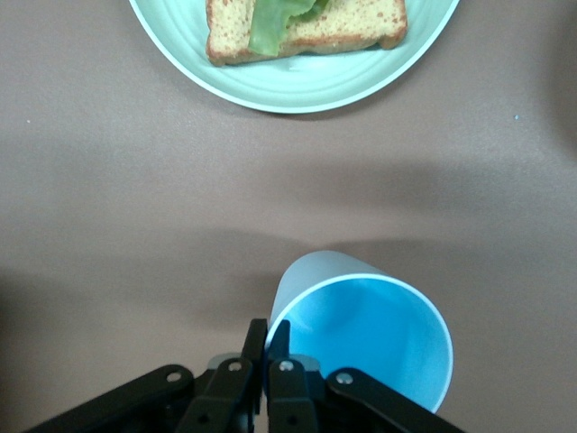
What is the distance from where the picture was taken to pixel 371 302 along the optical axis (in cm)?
20.7

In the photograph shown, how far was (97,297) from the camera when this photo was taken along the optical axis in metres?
0.258

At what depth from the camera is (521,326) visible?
25.0cm

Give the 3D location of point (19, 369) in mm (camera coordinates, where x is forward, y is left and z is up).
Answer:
(272, 213, -117)

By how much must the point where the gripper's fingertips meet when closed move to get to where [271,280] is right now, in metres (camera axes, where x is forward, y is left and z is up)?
(0.086, 0.004, 0.019)

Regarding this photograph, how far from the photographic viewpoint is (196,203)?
24.2cm

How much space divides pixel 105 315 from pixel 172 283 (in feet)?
0.196

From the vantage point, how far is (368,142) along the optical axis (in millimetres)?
230

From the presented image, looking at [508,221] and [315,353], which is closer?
[315,353]

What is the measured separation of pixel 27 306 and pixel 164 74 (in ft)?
0.659

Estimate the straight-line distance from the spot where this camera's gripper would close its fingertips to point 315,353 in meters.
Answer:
0.052

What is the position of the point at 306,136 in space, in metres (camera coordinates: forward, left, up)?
(0.231, -0.010, 0.055)

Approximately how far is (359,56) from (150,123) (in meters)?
0.142

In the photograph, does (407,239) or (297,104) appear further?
(407,239)

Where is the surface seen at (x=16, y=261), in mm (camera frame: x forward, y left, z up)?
(255, 202, -30)

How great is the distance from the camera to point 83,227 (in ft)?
0.815

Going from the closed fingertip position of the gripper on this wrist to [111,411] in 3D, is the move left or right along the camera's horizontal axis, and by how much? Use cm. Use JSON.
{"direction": "left", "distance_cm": 3.8}

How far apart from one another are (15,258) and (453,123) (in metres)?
0.322

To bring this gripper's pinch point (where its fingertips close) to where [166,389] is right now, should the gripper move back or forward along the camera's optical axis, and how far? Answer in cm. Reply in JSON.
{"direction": "back", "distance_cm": 6.0}

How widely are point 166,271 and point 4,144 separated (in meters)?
0.140

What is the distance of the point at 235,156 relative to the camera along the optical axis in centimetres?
23.5

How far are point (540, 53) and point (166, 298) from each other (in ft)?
0.976

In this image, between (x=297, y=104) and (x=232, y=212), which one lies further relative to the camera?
(x=232, y=212)

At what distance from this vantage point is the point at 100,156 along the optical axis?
23.8 cm

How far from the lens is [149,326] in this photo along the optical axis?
26.1 cm
